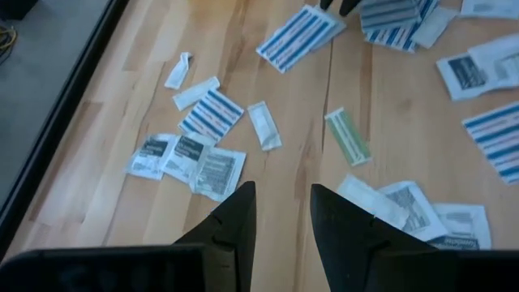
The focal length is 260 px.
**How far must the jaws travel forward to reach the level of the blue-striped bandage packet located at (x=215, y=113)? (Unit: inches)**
8.2

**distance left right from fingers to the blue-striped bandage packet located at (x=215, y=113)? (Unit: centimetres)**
left by 6.6

